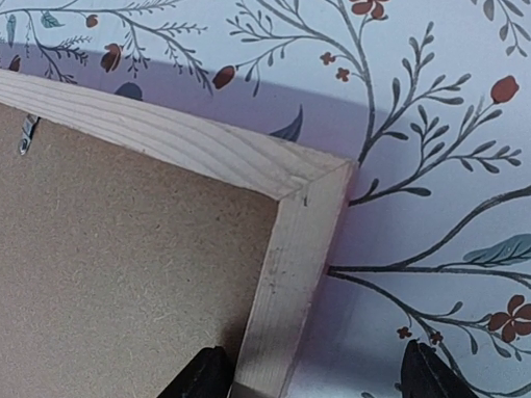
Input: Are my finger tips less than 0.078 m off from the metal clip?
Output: No
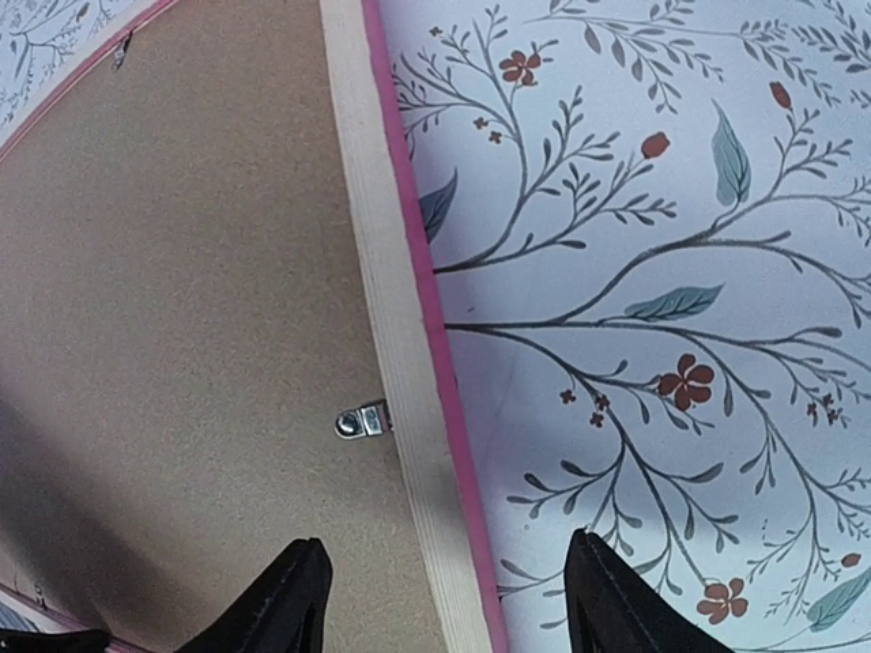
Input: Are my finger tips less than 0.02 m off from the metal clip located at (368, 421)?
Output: No
